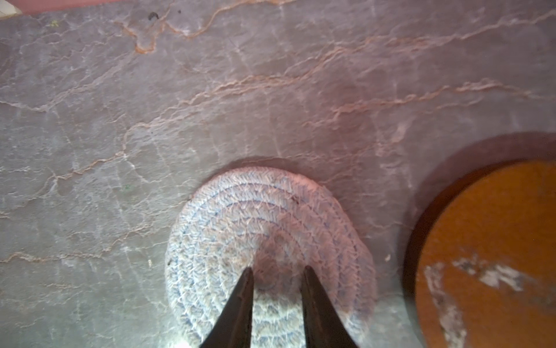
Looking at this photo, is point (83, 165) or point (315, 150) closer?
point (315, 150)

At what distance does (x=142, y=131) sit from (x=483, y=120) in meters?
0.18

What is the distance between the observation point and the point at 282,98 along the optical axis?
106 millimetres

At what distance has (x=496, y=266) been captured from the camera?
0.08m

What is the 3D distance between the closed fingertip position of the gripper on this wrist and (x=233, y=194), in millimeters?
44

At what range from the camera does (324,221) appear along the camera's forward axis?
0.317ft

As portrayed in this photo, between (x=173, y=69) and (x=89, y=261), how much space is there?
0.12 meters

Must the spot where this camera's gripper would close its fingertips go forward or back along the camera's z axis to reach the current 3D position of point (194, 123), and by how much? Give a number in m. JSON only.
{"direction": "forward", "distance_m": 0.019}

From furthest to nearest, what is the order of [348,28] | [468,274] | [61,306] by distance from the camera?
[61,306] > [348,28] > [468,274]

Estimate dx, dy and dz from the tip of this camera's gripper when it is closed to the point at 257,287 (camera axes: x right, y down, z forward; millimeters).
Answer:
(-8, 6, 5)

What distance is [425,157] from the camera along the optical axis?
0.313ft

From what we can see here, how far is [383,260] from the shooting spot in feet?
0.32

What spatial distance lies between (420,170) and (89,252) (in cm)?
19.3

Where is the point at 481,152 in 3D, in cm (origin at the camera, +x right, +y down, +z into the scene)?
(9.8, -0.7, 9.2)

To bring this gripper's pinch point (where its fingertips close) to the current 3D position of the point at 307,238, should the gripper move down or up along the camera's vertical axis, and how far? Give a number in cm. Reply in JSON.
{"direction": "up", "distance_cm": 1.8}

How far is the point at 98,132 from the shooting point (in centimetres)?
12.3

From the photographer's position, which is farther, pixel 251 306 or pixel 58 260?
pixel 58 260

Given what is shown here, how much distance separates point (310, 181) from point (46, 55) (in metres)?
0.19

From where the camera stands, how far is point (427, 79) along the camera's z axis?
9.6 cm

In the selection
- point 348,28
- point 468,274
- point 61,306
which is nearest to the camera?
point 468,274

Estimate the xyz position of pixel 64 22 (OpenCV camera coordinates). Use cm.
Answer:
(-13.9, -9.1, 12.9)

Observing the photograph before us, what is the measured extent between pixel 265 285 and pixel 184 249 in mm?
48

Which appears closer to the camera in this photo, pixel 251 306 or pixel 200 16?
pixel 251 306

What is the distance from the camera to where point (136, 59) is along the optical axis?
0.12m

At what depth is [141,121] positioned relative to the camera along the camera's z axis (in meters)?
0.12

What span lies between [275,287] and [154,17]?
0.16 meters

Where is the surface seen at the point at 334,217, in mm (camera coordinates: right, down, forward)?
(29, 23, 97)
